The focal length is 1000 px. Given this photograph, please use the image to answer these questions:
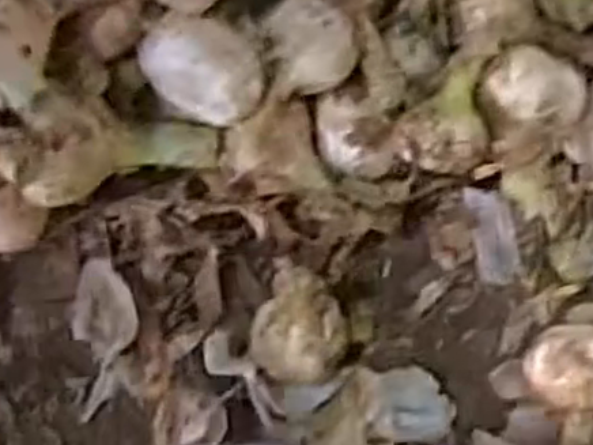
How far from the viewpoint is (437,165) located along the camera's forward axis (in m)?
0.483

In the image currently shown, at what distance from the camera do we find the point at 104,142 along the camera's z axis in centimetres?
46.1

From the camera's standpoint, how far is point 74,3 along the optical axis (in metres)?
0.445

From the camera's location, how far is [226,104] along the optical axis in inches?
18.23

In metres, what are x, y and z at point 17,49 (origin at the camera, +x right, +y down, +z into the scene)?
(-0.114, -0.070, 0.413)

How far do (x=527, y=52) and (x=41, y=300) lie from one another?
283mm

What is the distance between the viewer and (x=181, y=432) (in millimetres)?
494

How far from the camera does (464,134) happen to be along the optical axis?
478 mm

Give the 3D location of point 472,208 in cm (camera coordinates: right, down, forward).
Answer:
(9.3, -0.7, 53.3)

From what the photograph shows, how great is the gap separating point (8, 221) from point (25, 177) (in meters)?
0.072

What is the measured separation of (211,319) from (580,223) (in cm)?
20.0

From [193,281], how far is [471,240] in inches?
5.87

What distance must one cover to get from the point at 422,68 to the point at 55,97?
18.3 cm

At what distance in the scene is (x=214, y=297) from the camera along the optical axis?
0.527 metres

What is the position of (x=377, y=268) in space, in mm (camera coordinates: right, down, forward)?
(43, 25, 529)

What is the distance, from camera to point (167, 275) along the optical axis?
534 millimetres

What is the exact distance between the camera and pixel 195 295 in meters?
0.529

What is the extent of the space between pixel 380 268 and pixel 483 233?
2.24 inches
